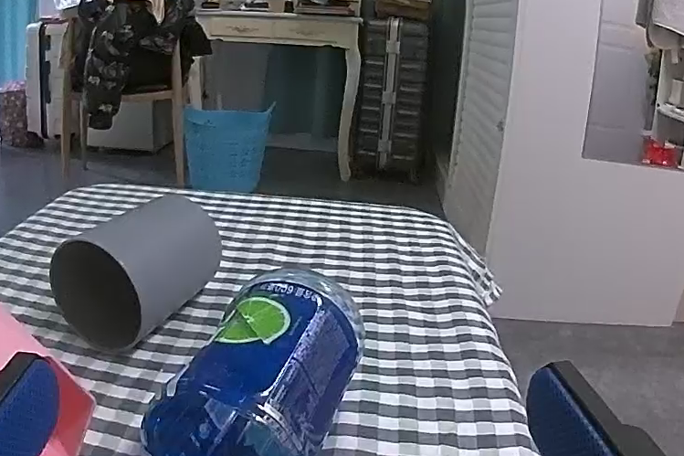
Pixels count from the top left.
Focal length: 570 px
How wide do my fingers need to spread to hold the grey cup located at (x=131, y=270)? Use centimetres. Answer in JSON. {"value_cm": 6.7}
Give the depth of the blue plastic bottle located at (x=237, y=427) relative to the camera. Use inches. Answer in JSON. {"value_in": 7.2}
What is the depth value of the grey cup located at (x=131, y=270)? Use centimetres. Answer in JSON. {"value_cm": 28.9}
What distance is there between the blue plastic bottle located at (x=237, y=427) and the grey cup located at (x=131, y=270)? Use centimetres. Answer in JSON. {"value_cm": 13.1}
